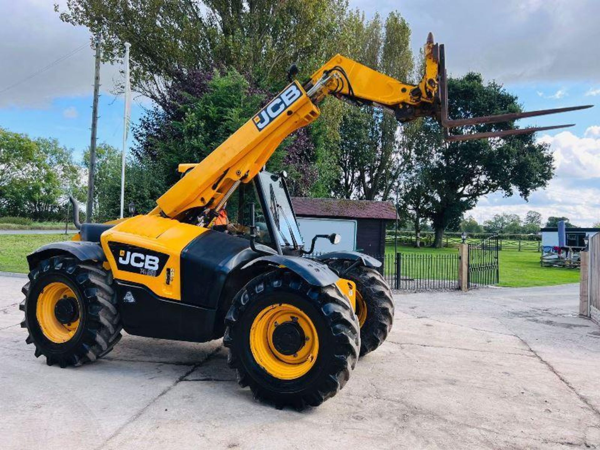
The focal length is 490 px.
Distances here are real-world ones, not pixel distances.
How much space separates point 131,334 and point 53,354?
0.87 metres

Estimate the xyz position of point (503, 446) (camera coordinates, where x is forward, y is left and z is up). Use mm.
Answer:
(3699, -1547, -1680)

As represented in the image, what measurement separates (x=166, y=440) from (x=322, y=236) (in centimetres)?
340

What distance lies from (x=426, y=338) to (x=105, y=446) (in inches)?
206

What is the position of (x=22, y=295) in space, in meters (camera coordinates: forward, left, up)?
(10.17, 5.79, -1.48)

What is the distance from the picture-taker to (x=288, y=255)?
5676 millimetres

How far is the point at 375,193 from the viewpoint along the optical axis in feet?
130

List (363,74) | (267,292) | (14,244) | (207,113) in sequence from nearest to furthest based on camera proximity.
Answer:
(267,292) → (363,74) → (207,113) → (14,244)

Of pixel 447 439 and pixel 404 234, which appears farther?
pixel 404 234

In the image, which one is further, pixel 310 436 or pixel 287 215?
pixel 287 215

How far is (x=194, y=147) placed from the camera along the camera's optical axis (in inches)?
628

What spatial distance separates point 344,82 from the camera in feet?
18.0

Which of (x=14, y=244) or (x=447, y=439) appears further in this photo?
(x=14, y=244)

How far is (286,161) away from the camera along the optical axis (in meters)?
19.1

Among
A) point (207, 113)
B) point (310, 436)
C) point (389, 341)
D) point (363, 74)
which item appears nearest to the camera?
point (310, 436)

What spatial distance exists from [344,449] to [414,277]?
1515cm

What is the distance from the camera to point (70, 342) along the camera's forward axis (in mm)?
5188

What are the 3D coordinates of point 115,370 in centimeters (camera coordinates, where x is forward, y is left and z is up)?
(524, 199, -156)

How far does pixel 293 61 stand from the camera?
73.0 ft

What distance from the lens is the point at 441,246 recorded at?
4441 cm

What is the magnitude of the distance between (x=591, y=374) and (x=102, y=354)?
5.68 meters

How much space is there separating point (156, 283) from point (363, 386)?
2372 mm

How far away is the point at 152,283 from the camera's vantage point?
5.03 metres
